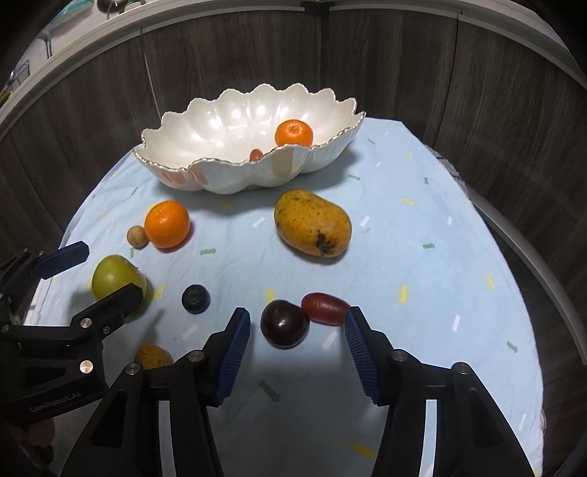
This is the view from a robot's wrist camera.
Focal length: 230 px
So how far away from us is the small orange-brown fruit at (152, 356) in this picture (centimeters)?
About 11 centimeters from the camera.
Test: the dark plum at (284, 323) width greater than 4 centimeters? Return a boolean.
false
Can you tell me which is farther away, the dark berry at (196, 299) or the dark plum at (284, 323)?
The more distant is the dark berry.
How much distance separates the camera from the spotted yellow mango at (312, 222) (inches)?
That's 6 inches.
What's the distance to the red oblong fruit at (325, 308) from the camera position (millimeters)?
Somewhere near 134 millimeters.
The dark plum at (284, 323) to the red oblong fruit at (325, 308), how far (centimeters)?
approx 3 centimeters
